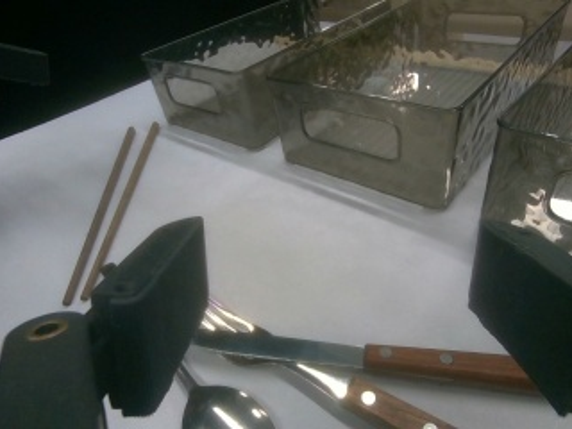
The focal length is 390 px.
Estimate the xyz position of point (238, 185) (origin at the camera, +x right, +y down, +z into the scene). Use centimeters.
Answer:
(-3.9, -2.5, 33.1)

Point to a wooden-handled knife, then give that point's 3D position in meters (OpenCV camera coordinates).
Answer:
(445,367), at (0.071, 0.068, 0.169)

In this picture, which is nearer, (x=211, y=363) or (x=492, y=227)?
(x=492, y=227)

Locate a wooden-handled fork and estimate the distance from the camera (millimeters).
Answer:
(381, 403), 160 millimeters

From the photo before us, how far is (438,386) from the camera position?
0.175 metres

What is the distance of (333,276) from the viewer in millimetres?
237

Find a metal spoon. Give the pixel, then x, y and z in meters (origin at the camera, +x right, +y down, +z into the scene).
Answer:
(222, 412), at (-0.029, 0.092, 0.181)

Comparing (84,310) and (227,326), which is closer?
(227,326)

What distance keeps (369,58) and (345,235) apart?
0.767 feet

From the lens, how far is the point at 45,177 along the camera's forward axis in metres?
0.393

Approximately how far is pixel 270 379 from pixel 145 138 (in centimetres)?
31.9

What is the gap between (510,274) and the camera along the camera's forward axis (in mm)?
73

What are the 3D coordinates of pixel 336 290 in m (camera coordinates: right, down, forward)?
(0.030, 0.045, 0.228)

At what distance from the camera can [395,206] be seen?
27.6 centimetres

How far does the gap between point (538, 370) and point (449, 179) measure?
0.649 ft

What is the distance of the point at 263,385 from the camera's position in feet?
0.626

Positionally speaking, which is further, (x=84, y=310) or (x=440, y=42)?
(x=440, y=42)

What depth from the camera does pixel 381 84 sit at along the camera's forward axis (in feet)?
1.427

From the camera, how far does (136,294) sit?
6.9cm

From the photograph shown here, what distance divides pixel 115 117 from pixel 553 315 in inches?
20.12
